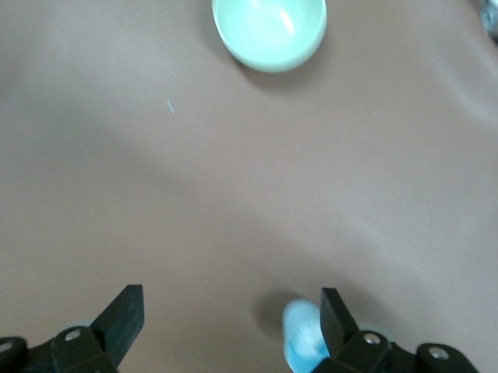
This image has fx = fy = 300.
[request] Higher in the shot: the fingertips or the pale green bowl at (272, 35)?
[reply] the pale green bowl at (272, 35)
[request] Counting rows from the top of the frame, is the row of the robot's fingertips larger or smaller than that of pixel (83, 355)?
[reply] smaller
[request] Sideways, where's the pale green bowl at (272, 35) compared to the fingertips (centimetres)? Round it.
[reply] 4 cm to the right
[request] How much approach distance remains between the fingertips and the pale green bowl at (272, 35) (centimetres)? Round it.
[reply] about 26 cm
